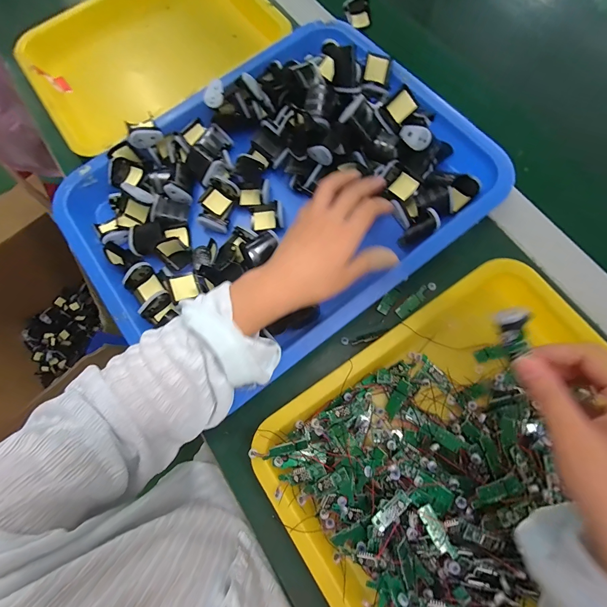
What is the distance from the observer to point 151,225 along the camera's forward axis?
1.221 ft

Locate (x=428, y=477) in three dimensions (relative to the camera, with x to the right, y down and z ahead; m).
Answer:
(0.107, 0.148, 0.271)

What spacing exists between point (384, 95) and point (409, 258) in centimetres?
21.3

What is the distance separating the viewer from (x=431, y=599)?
0.250m

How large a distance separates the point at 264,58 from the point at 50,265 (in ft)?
3.039

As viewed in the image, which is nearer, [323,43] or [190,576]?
[190,576]

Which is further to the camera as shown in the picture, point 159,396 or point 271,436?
point 271,436

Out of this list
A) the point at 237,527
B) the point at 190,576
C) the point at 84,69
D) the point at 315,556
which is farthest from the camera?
the point at 84,69

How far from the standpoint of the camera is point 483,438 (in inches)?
11.42

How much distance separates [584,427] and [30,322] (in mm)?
1312

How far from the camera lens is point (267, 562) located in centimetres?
29.8

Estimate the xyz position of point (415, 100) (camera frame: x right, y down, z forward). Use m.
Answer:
(0.125, -0.227, 0.355)

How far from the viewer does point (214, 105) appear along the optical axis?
392mm

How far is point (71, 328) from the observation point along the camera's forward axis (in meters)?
1.012

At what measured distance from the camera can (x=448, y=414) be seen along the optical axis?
0.303m

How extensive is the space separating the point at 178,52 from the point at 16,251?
2.370ft

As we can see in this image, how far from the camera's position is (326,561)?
26.7 cm

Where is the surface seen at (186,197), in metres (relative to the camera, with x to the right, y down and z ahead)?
(-0.142, -0.129, 0.387)

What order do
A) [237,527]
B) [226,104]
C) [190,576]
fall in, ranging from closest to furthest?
[190,576] < [237,527] < [226,104]

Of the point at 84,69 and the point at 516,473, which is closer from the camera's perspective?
the point at 516,473

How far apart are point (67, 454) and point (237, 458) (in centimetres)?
15.3

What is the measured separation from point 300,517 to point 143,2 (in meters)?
0.697

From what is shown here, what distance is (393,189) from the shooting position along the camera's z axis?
368 mm
